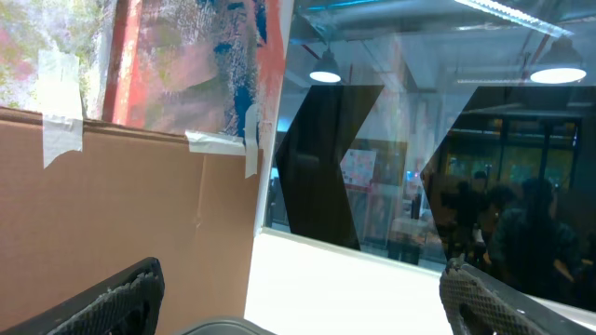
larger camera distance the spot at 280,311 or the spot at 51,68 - The spot at 280,311.
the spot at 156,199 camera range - 58.1 cm.
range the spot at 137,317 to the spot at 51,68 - 49.9 cm.
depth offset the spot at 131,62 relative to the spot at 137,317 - 43.3 cm.
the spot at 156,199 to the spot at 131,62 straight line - 25.1 cm.
